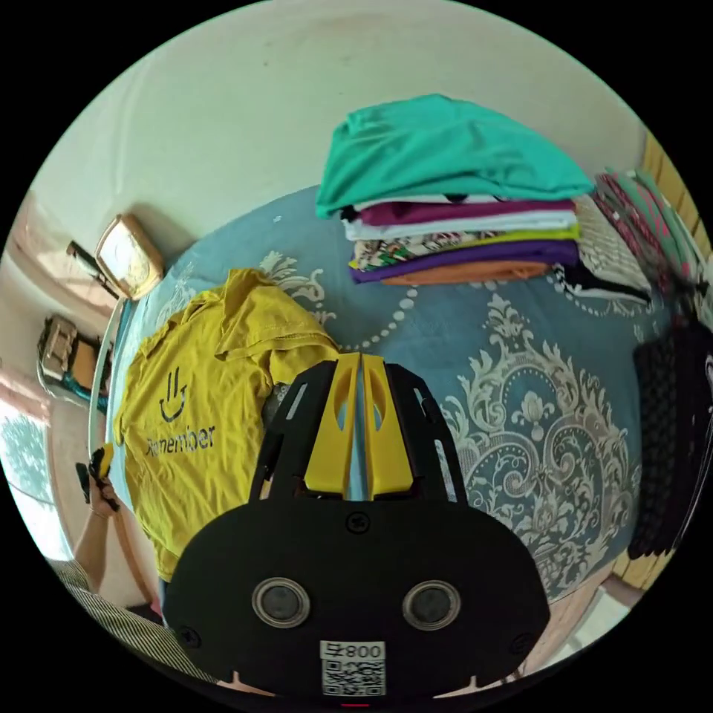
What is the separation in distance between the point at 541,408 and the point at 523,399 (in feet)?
0.099

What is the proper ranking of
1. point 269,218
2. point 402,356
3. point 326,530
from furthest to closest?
point 269,218
point 402,356
point 326,530

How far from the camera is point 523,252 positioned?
185 millimetres

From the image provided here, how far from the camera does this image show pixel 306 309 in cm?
33.1

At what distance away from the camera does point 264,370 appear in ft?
0.985

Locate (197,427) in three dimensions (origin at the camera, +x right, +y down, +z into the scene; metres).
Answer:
(-0.310, 0.121, 0.321)

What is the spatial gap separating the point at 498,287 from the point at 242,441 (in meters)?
0.450

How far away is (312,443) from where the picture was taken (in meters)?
0.071

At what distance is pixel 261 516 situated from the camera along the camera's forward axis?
44mm

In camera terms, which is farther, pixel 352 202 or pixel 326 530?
pixel 352 202

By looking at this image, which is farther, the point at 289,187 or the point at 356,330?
the point at 289,187

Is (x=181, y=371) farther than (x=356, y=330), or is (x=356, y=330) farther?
(x=181, y=371)

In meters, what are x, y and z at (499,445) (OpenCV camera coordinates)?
(0.166, 0.095, 0.203)

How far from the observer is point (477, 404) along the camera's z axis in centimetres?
22.4

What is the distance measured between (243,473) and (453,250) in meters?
0.416

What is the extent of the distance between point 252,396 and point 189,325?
294mm

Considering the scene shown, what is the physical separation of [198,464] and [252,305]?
31.5 cm

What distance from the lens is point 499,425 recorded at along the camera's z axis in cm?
20.9

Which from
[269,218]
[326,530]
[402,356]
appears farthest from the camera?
[269,218]

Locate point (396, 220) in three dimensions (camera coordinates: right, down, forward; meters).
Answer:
(0.040, -0.152, 0.191)

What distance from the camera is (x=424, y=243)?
213 millimetres

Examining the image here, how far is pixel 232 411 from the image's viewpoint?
0.994ft

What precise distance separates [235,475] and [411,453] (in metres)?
0.323
